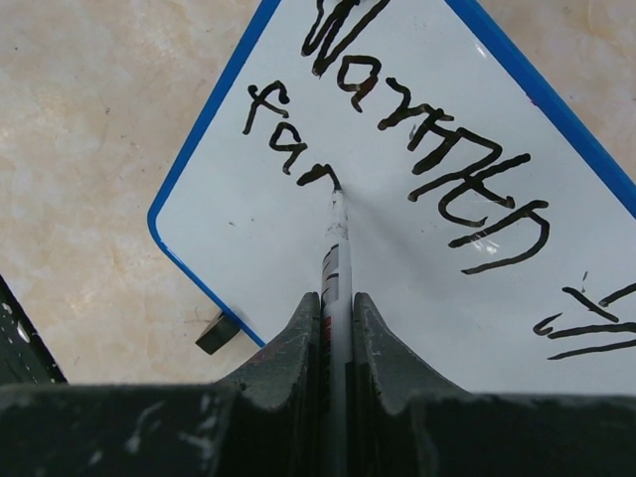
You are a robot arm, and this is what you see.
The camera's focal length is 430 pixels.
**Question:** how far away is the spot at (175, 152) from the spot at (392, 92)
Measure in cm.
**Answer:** 18.6

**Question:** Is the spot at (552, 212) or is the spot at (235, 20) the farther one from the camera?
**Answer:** spot at (235, 20)

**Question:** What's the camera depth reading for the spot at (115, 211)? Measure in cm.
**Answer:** 28.9

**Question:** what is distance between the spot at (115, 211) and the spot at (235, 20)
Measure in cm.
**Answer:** 15.0

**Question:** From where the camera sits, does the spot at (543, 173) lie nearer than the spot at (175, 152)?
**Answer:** Yes

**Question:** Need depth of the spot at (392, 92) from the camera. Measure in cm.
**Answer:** 14.8

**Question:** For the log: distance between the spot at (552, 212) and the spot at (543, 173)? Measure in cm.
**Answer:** 1.5

